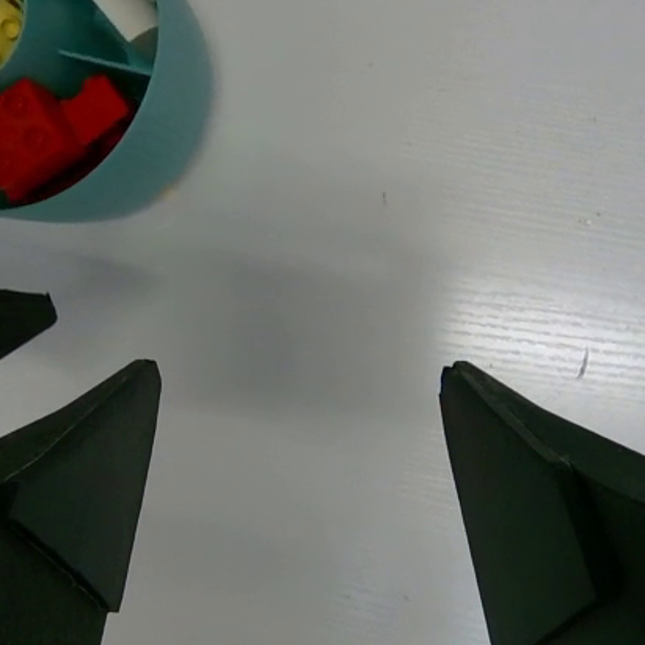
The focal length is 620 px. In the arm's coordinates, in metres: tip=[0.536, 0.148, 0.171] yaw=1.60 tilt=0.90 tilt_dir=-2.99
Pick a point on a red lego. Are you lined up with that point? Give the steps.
Red lego: at (27, 145)
Where the gripper would land if it went straight down: (353, 333)
Error right in the picture ≈ -0.121 m
Error up in the picture ≈ 0.080 m
Picture right, in the arm's axes = (cos(yaw), sin(yaw)) = (cos(1.60), sin(1.60)) = (-0.029, 1.000)
Picture up, in the arm's axes = (-sin(yaw), cos(yaw)) = (-1.000, -0.029)
Move = error right · picture right + error up · picture up = -0.121 · (-0.029, 1.000) + 0.080 · (-1.000, -0.029) = (-0.076, -0.123) m
Goal = tip + move = (0.536, 0.148) + (-0.076, -0.123) = (0.460, 0.025) m
Length of the move = √((-0.076)² + (-0.123)²) = 0.145 m
Lined up (within 0.02 m)? 0.145 ≥ 0.02, so no
